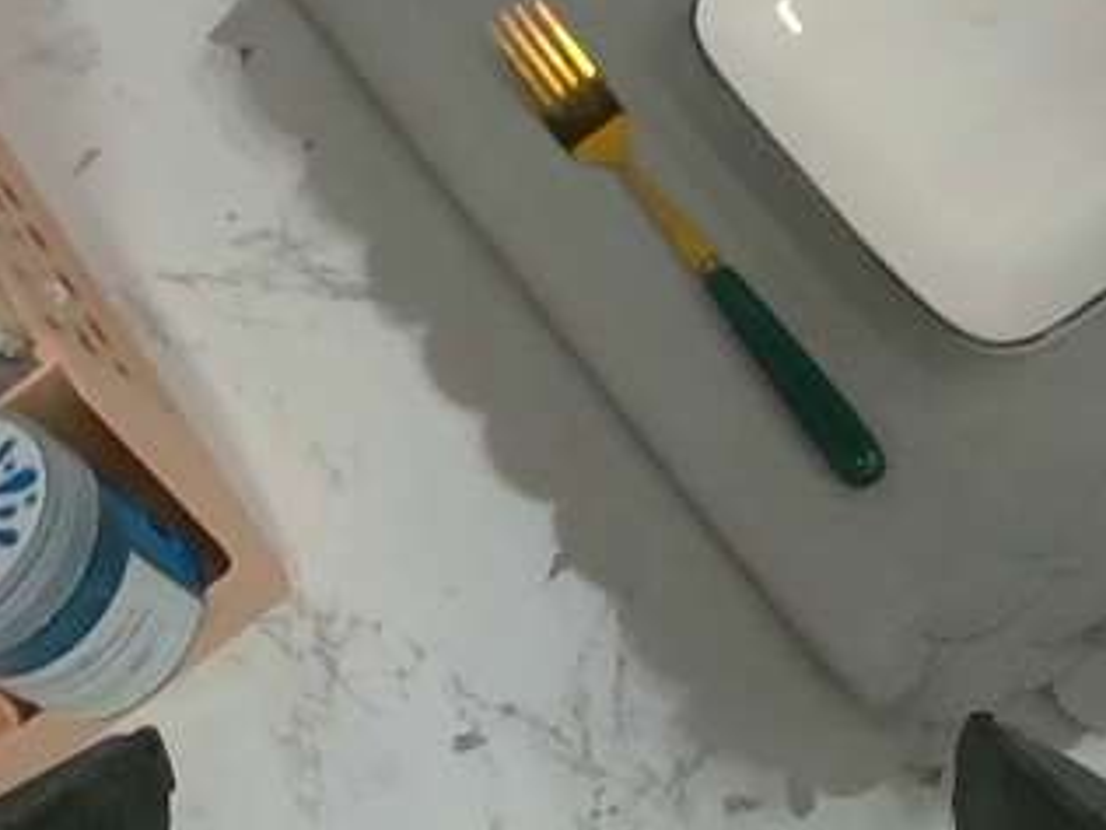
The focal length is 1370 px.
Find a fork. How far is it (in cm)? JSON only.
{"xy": [575, 106], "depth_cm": 43.6}
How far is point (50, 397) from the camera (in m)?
0.374
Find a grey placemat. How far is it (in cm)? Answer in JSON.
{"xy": [1104, 502], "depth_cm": 39.4}
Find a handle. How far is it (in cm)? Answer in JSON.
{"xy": [817, 404], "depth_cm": 40.7}
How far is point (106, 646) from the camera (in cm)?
36.5
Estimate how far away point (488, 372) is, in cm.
44.0
